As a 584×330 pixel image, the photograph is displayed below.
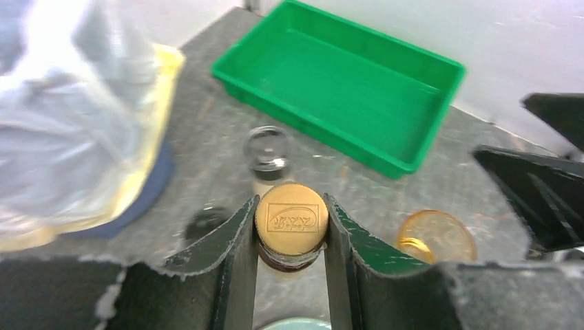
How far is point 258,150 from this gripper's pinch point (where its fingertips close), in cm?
19.3

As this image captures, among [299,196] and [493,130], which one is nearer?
[299,196]

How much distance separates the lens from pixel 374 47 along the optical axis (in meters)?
0.558

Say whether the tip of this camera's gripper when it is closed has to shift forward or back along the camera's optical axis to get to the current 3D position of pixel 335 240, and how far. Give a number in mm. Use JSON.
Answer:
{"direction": "back", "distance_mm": 48}

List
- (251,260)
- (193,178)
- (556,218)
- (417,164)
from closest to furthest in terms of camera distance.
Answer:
(251,260) < (556,218) < (417,164) < (193,178)

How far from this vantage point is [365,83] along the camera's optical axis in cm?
56.1

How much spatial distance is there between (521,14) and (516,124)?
197 millimetres

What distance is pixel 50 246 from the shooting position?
1.351 feet

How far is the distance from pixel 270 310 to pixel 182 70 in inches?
18.43

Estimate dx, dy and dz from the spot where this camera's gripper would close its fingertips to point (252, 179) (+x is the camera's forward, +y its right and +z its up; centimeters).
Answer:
(31.6, -6.7, -0.2)

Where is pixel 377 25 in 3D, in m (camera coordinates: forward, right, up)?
(0.566, 0.156, 0.268)

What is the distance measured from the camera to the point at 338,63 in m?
0.587

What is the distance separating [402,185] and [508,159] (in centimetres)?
26.5

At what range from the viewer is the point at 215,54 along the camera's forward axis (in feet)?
1.992

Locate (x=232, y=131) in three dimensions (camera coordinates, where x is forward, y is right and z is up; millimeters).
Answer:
(509, -110, 57)

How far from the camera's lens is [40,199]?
0.841ft

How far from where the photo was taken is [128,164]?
12.34 inches

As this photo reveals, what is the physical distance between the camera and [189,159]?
48.1cm

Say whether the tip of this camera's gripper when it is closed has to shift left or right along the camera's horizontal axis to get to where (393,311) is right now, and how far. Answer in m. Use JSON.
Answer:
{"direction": "right", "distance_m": 0.019}

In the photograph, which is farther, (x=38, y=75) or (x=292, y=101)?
(x=292, y=101)

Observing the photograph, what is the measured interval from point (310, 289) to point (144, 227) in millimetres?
252

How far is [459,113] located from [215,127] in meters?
0.432

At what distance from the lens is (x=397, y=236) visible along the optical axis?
0.421 metres

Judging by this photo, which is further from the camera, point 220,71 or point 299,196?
point 220,71

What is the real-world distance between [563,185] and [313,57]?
492 millimetres

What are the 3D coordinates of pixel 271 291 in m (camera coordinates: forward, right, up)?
(0.386, -0.032, -0.165)

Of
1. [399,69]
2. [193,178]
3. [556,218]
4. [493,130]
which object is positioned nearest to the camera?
[556,218]
